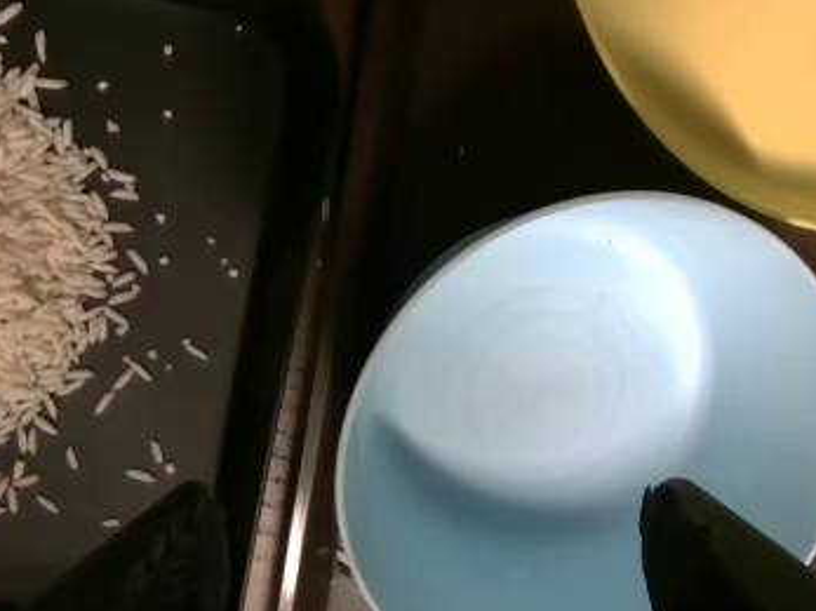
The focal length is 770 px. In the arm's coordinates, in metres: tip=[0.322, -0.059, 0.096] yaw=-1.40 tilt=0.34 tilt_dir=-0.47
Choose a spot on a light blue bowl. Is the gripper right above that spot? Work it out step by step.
Light blue bowl: at (614, 356)
Where the gripper would land: (363, 366)
Gap right in the image ≈ 0.073 m
Gap up in the image ≈ -0.016 m
Image right, in the arm's axes = (cos(yaw), sin(yaw)) = (cos(-1.40), sin(-1.40)) = (0.170, -0.985)
Image up, in the arm's axes = (-sin(yaw), cos(yaw)) = (0.985, 0.170)
Move = gap right × image right + gap up × image up = 0.073 × (0.170, -0.985) + (-0.016) × (0.985, 0.170) = (-0.003, -0.075) m
Goal = tip + move = (0.322, -0.059) + (-0.003, -0.075) = (0.319, -0.134) m
Length of the move = √((-0.003)² + (-0.075)²) = 0.075 m
Lined up (within 0.02 m)? 0.075 ≥ 0.02, so no
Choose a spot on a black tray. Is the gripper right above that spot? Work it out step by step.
Black tray: at (226, 163)
Where the gripper would land: (363, 366)
Gap right in the image ≈ -0.027 m
Gap up in the image ≈ 0.037 m
Image right, in the arm's axes = (cos(yaw), sin(yaw)) = (cos(-1.40), sin(-1.40)) = (0.170, -0.985)
Image up, in the arm's axes = (-sin(yaw), cos(yaw)) = (0.985, 0.170)
Move = gap right × image right + gap up × image up = -0.027 × (0.170, -0.985) + 0.037 × (0.985, 0.170) = (0.032, 0.033) m
Goal = tip + move = (0.322, -0.059) + (0.032, 0.033) = (0.354, -0.026) m
Length of the move = √(0.032² + 0.033²) = 0.046 m
Lined up (within 0.02 m)? 0.046 ≥ 0.02, so no
